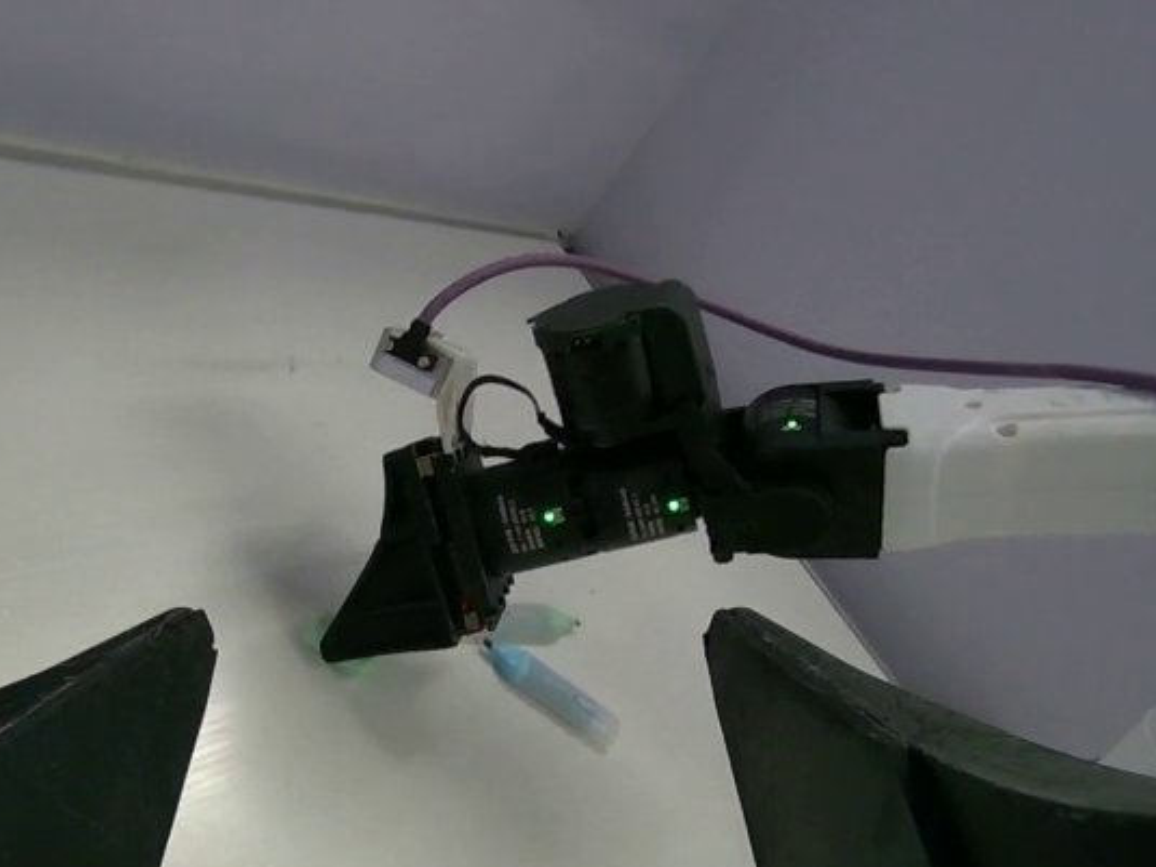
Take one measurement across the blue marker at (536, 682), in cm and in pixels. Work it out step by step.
Physical size: about 10.3 cm
Edge pixels: (482, 643), (614, 738)
Size in pixels = sqrt((614 - 482)^2 + (738 - 643)^2) = 163 px
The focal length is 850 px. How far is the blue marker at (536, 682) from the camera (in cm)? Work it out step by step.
Distance = focal length * physical size / size in pixels = 850 * 10.3 / 163 = 53.7 cm
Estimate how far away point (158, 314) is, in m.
0.55
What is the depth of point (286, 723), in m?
0.43
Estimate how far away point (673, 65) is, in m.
0.88
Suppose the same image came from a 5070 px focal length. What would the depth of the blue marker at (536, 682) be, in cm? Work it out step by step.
Distance = focal length * physical size / size in pixels = 5070 * 10.3 / 163 = 320.4 cm
